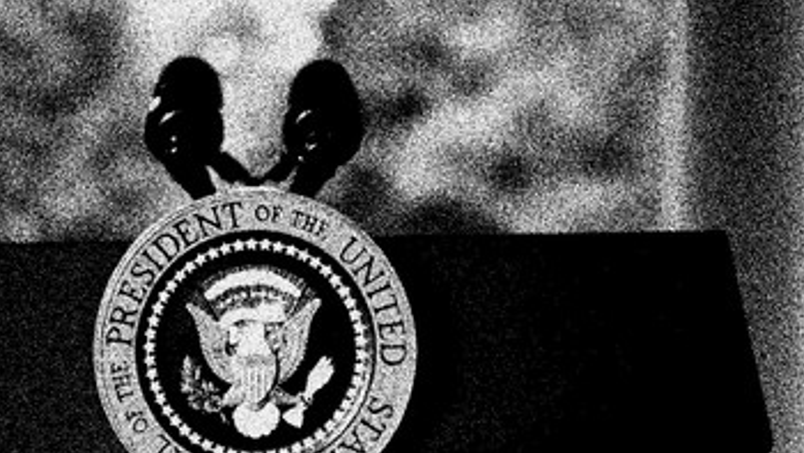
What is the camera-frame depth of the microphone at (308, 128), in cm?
260.4
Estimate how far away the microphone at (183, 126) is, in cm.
260.0
